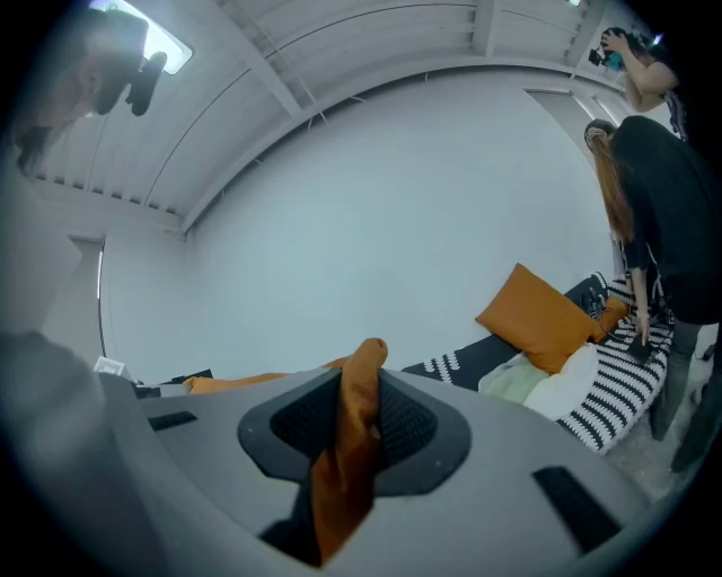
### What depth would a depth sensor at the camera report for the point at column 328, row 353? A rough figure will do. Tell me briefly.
Estimated at 1069 millimetres.

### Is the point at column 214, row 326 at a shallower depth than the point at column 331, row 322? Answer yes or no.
no

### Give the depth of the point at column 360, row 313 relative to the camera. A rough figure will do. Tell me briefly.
Depth: 1011 millimetres.

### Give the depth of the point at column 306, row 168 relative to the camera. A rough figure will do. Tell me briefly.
Somewhere near 1157 millimetres.

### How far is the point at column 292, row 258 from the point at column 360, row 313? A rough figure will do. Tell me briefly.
Approximately 625 millimetres.

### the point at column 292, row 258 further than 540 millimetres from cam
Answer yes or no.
yes

